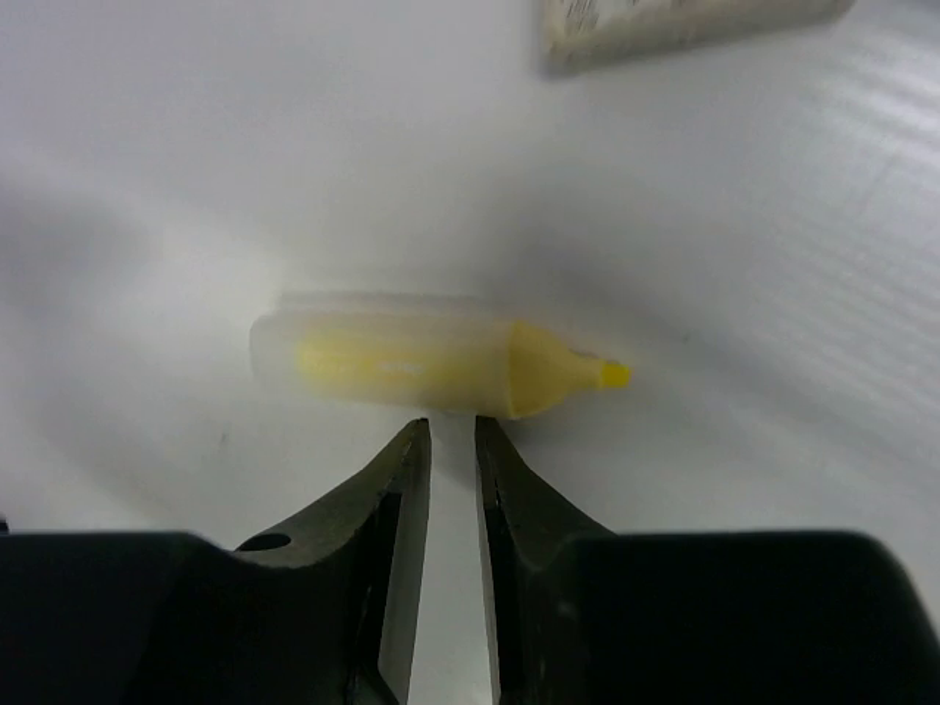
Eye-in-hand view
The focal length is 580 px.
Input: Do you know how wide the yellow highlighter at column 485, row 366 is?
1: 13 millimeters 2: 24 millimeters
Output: 2
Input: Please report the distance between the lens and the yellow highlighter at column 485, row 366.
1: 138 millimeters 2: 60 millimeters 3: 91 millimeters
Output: 1
